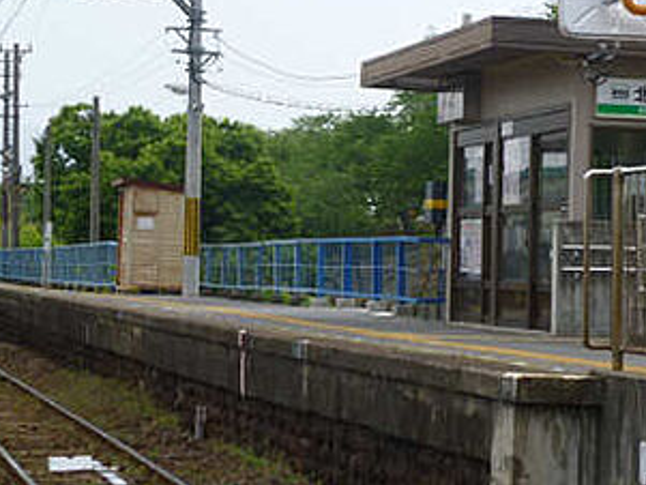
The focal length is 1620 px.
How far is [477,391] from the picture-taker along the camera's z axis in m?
9.48

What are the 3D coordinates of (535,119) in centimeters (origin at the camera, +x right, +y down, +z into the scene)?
(222, -129, 1687)

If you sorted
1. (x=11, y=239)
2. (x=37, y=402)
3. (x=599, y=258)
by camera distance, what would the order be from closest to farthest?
(x=599, y=258)
(x=37, y=402)
(x=11, y=239)

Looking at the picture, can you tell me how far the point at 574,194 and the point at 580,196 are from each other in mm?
76

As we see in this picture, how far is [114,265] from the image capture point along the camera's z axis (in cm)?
4019

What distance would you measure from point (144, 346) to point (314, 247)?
7946mm

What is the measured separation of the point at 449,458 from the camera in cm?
1037

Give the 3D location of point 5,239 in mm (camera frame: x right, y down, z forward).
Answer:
(-12443, -131, 63785)

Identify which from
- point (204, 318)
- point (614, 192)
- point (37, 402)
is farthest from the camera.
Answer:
point (37, 402)

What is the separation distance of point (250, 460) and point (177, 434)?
10.4ft

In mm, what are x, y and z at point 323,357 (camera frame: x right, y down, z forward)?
(1, 898, 12727)

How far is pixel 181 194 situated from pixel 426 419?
100 feet

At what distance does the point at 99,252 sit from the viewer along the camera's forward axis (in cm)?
4270

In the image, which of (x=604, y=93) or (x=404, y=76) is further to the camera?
(x=404, y=76)

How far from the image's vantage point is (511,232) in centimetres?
1750

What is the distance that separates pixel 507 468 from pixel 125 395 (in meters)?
13.7

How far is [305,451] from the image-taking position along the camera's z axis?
1376 centimetres

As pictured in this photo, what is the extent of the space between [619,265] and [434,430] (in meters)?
1.85

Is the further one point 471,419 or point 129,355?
point 129,355

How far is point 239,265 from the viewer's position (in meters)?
33.8

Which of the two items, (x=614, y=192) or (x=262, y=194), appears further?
(x=262, y=194)

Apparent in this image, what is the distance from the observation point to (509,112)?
1756cm

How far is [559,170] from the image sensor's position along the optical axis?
16321mm
